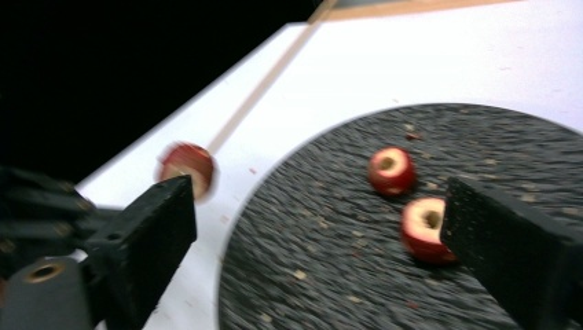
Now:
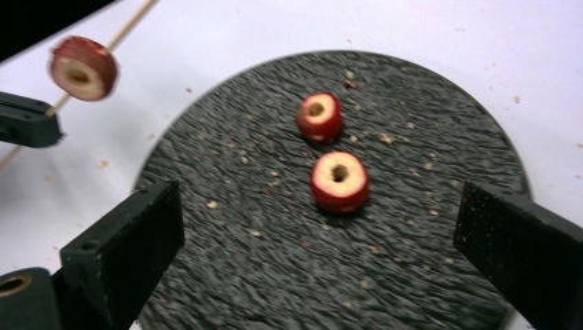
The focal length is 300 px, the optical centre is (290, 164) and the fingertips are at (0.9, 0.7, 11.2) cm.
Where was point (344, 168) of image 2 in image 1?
[436, 213]
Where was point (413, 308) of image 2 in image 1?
out of view
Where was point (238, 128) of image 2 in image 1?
[310, 196]
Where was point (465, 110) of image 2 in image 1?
[549, 135]
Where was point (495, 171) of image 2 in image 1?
out of view
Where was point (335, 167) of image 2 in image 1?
[426, 213]
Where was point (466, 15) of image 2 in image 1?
[507, 55]
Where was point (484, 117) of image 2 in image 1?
[576, 138]
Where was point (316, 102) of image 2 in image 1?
[385, 156]
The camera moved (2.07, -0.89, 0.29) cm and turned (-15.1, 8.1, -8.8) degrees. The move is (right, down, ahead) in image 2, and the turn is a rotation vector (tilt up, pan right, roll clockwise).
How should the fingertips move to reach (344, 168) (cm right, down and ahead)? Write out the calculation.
Match in image 1: (436, 213)
Lens distortion: small
Without the rotation = (436, 213) rotated by (15.1, -8.1, 8.8) degrees = (382, 150)
Disparity in x = 382 - 344 = 38 px
Pixels from centre = 382 - 290 = 92 px
Depth = (focal length * move right - pixels from centre * move ahead) / disparity = (300 * 2.07 - 92 * 0.29) / 38 = (621 - 26.68) / 38 = 594.32 / 38 = 15.6 cm
Right of the camera = (x - centre x) * depth / focal length = (344 - 290) * 15.6 / 300 = 2.8 cm
Down from the camera = (y - centre y) * depth / focal length = (168 - 164) * 15.6 / 300 = 0.2 cm
From the fingertips = (right, down, depth) - fingertips = (2.8, 0.2, 15.6) - (0.9, 0.7, 11.2) = (1.9, -0.5, 4.4) cm
Between the fingers? no
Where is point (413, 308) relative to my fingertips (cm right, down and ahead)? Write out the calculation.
Match in image 1: out of view, so can't triangulate
Depth ≈ 12.3 cm
Right of the camera = (x - centre x) * depth / focal length = (413 - 290) * 12.3 / 300 = 5.0 cm
Down from the camera = (y - centre y) * depth / focal length = (308 - 164) * 12.3 / 300 = 5.9 cm
From the fingertips = (right, down, depth) - fingertips = (5.0, 5.9, 12.3) - (0.9, 0.7, 11.2) = (4.1, 5.2, 1.1) cm
Between the fingers? no
